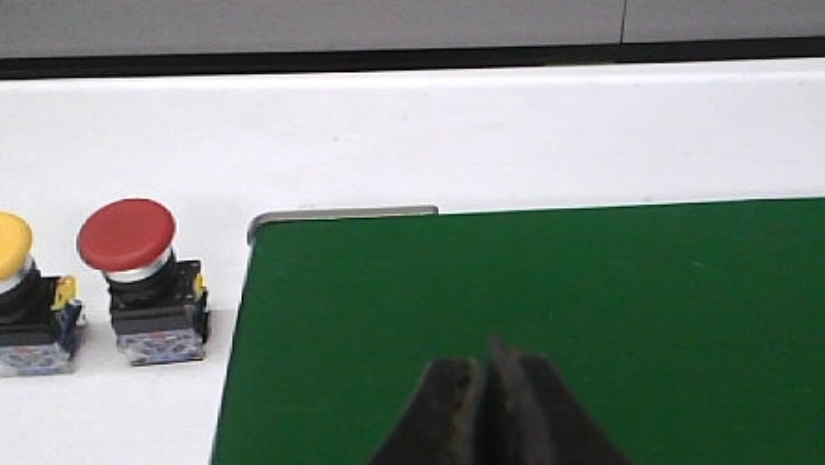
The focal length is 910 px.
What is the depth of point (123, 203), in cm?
38.6
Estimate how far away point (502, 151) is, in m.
0.509
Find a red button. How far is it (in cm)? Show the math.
Pixel: (127, 233)
Endpoints: (78, 235), (173, 235)
Span in the image = 173 − 78 = 95 px
Physical span ≈ 3.8 cm
Depth = focal length × physical span / span in the image = 910 × 3.8 / 95 = 36.4 cm
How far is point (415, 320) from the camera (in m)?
0.347
